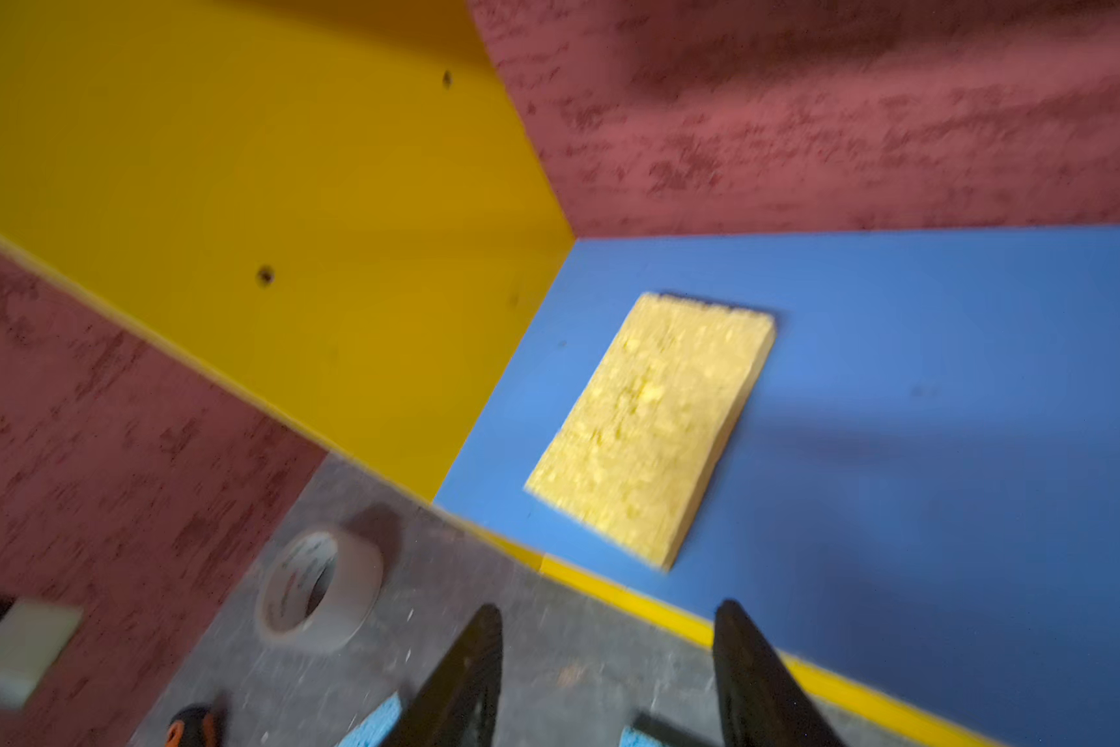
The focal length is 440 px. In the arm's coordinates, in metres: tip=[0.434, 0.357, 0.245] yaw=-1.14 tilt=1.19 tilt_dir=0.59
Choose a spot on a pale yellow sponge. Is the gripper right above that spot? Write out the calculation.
Pale yellow sponge: at (624, 470)
Spot straight below the gripper: (686, 683)
Error right in the image: about -0.014 m
Error up in the image: about 0.073 m
Image right, in the arm's axes = (cos(yaw), sin(yaw)) = (cos(-1.14), sin(-1.14)) = (0.418, -0.909)
Image up, in the arm's axes = (-sin(yaw), cos(yaw)) = (0.909, 0.418)
Move = error right * image right + error up * image up = -0.014 * (0.418, -0.909) + 0.073 * (0.909, 0.418) = (0.061, 0.043) m
Target = tip + move = (0.434, 0.357) + (0.061, 0.043) = (0.495, 0.400) m
Distance to move = sqrt(0.061^2 + 0.043^2) = 0.075 m
Lined up (within 0.02 m)? 0.075 >= 0.02, so no
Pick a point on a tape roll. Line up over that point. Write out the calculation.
Tape roll: at (320, 560)
Spot straight below the gripper: (686, 683)
Error right in the image: about -0.371 m
Error up in the image: about 0.126 m
Image right, in the arm's axes = (cos(yaw), sin(yaw)) = (cos(-1.14), sin(-1.14)) = (0.418, -0.909)
Image up, in the arm's axes = (-sin(yaw), cos(yaw)) = (0.909, 0.418)
Move = error right * image right + error up * image up = -0.371 * (0.418, -0.909) + 0.126 * (0.909, 0.418) = (-0.041, 0.390) m
Target = tip + move = (0.434, 0.357) + (-0.041, 0.390) = (0.393, 0.747) m
Distance to move = sqrt((-0.041)^2 + 0.390^2) = 0.392 m
Lined up to begin with (within 0.02 m)? 0.392 >= 0.02, so no
